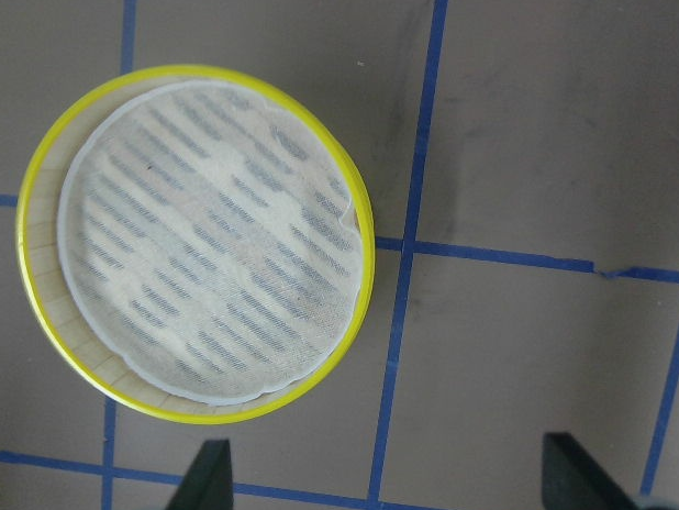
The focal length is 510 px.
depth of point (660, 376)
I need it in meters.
0.428 m

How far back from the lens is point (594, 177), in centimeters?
40.6 cm

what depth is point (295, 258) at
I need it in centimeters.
34.1 cm

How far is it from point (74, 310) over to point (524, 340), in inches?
13.6 in

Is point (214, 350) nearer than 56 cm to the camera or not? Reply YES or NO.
YES

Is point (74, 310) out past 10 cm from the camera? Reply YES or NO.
YES

